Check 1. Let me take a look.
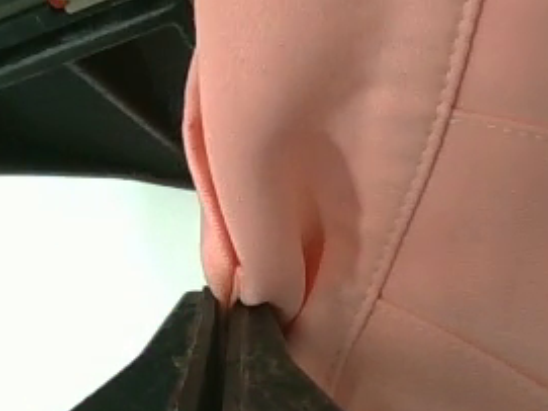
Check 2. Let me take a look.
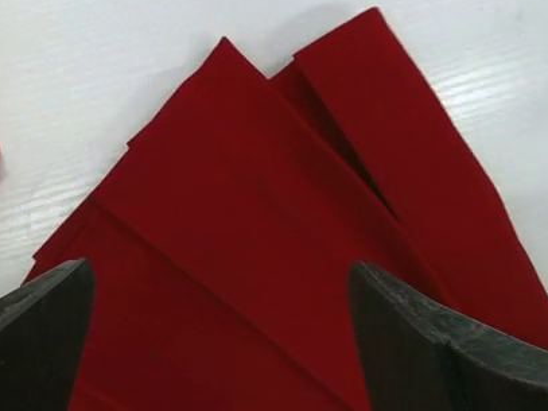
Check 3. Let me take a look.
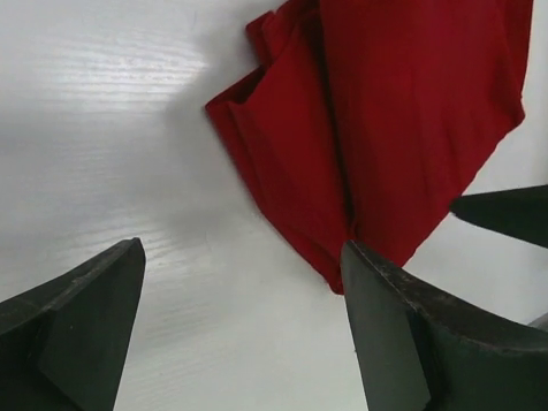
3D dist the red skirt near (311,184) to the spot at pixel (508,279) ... 14.8 in
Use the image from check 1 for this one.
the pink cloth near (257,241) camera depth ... 5.6 in
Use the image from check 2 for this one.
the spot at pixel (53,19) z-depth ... 9.8 in
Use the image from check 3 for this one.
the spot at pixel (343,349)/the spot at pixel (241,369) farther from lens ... the spot at pixel (343,349)
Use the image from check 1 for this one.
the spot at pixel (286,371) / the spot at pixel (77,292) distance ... 10.6 in
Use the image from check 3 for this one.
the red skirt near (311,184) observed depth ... 10.3 in
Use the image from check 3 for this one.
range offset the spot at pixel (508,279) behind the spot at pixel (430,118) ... 9.4 in
